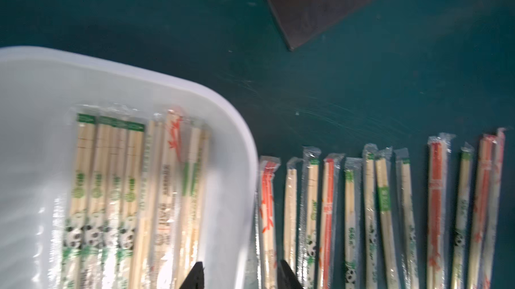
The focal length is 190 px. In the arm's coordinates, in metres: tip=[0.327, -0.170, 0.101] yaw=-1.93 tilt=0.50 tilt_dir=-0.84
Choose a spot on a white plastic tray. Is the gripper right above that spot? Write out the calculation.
White plastic tray: pixel (17, 217)
Where the gripper would land: (220, 206)
Offset right in the picture ≈ -0.153 m
Offset up in the picture ≈ 0.003 m
Picture right, in the arm's axes = (cos(yaw), sin(yaw)) = (cos(-1.93), sin(-1.93)) = (-0.352, -0.936)
Picture up, in the arm's axes = (-sin(yaw), cos(yaw)) = (0.936, -0.352)
Move = offset right × picture right + offset up × picture up = -0.153 × (-0.352, -0.936) + 0.003 × (0.936, -0.352) = (0.057, 0.142) m
New position = tip + move = (0.327, -0.170) + (0.057, 0.142) = (0.384, -0.028) m
Length of the move = √(0.057² + 0.142²) = 0.153 m
Lined up (within 0.02 m)? 0.153 ≥ 0.02, so no
